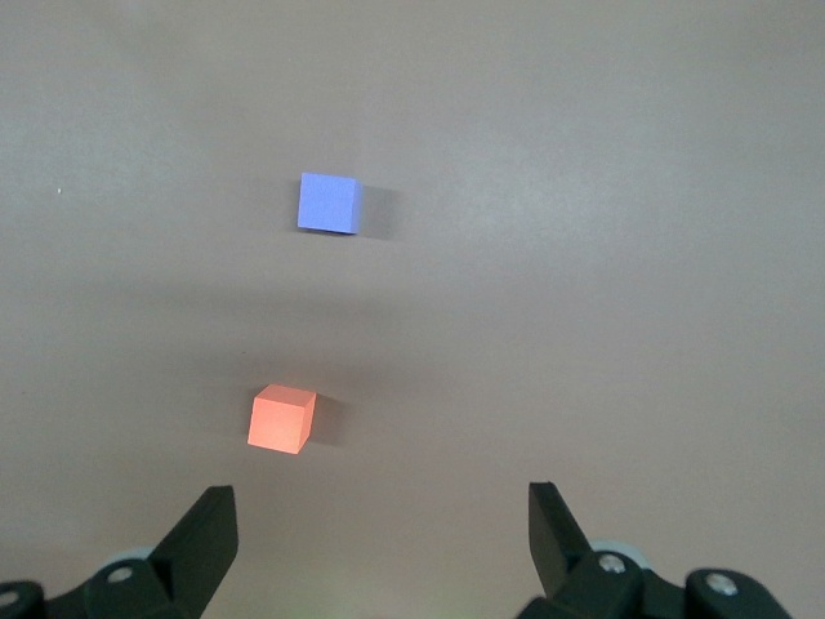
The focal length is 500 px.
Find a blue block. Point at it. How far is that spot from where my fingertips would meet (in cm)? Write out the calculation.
Where the fingertips would meet: at (382, 493), depth ≈ 16.4 cm
Blue block: at (330, 199), depth ≈ 55.4 cm
Forward = object depth - fingertip depth = 55.4 - 16.4 = 39.0 cm
Right of the fingertips ≈ -8.4 cm
Down from the fingertips ≈ -18.4 cm
Total distance = √(forward² + right² + down²) = √(39.0² + (-8.4)² + (-18.4)²) = 43.9 cm
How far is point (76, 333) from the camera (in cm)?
65.1
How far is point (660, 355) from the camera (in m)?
0.621
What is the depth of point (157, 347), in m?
0.650
